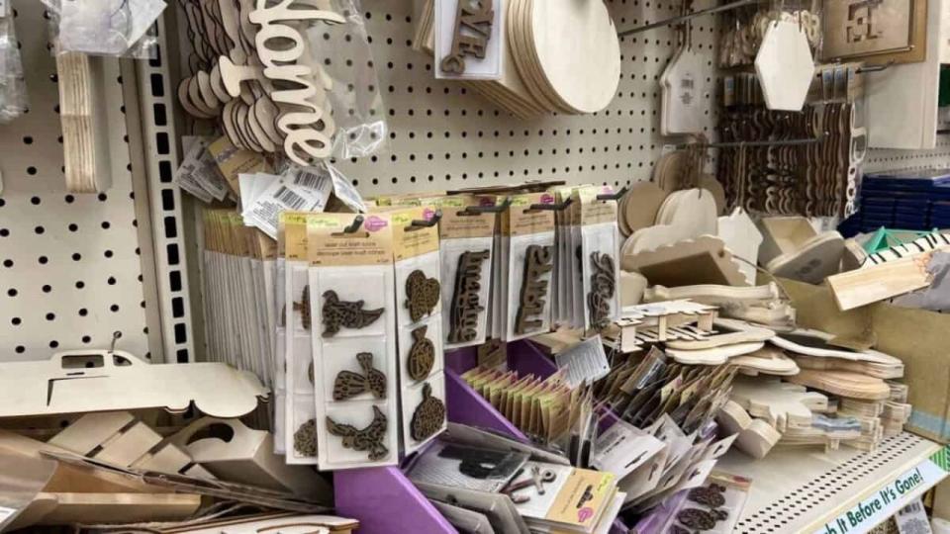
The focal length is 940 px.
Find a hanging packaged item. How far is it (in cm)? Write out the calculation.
Pixel: (354, 340)
Endpoints: (348, 216), (358, 467)
Size in the image = √((358 - 348)² + (467 - 216)²) = 251 px
True size ≈ 20.5 cm
Distance from the camera = focal length · true size / size in the image = 940 · 20.5 / 251 = 76.8 cm
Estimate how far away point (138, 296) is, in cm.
91.6
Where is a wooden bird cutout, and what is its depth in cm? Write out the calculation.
Pixel: (363, 435)
Endpoints: (327, 427), (382, 439)
Size in the image = √((382 - 327)² + (439 - 427)²) = 56 px
True size ≈ 4.6 cm
Distance from the camera = focal length · true size / size in the image = 940 · 4.6 / 56 = 77.2 cm
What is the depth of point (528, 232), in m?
0.944
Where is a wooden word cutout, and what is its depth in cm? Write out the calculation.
Pixel: (466, 298)
Endpoints: (460, 342), (473, 252)
Size in the image = √((473 - 460)² + (342 - 252)²) = 91 px
True size ≈ 8.9 cm
Distance from the camera = focal length · true size / size in the image = 940 · 8.9 / 91 = 91.9 cm
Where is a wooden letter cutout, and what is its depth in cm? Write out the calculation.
Pixel: (533, 289)
Endpoints: (525, 332), (541, 246)
Size in the image = √((541 - 525)² + (332 - 246)²) = 87 px
True size ≈ 8.9 cm
Distance from the camera = focal length · true size / size in the image = 940 · 8.9 / 87 = 96.2 cm
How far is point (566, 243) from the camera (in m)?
0.975
